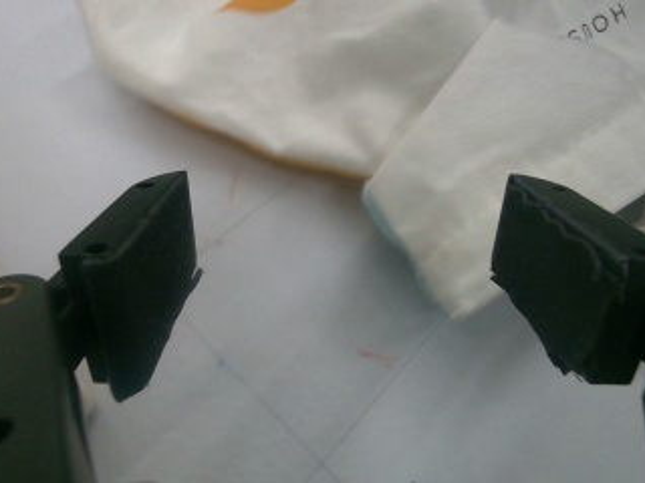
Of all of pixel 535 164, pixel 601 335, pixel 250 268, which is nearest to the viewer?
pixel 601 335

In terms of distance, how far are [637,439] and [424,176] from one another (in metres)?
0.118

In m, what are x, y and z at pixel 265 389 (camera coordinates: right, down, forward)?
(-0.020, 0.052, 0.154)

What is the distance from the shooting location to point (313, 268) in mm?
182

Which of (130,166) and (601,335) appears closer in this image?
(601,335)

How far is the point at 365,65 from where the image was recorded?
6.77 inches

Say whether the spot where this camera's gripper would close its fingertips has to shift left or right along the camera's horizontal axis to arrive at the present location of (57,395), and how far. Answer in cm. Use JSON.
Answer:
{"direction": "left", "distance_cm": 3.6}

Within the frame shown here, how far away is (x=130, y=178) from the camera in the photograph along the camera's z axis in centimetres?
20.5

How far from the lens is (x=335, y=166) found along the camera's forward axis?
178mm

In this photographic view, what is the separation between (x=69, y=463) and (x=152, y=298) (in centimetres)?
4.3

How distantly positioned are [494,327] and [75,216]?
0.602 feet

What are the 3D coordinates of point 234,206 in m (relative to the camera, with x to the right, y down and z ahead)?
(-0.040, -0.016, 0.199)

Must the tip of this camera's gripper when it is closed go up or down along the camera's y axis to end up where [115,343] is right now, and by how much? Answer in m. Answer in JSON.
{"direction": "down", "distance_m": 0.023}

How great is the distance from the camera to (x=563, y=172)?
0.133 meters

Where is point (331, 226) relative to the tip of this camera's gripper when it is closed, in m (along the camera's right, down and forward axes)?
(0.001, -0.002, 0.087)

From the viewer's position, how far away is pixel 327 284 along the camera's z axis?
17.9cm

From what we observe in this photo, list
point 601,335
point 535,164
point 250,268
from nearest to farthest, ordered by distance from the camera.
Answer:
point 601,335 → point 535,164 → point 250,268

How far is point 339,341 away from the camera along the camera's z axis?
0.543ft

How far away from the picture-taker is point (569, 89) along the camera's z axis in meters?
0.140

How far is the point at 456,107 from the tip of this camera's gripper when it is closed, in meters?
0.062

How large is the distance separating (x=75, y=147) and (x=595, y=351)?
0.749 ft

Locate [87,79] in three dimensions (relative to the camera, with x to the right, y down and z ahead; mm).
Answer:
(-132, -91, 243)

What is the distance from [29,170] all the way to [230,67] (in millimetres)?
109

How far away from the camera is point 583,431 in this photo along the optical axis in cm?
15.1

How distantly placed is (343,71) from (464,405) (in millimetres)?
135

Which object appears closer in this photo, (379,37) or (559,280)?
(559,280)
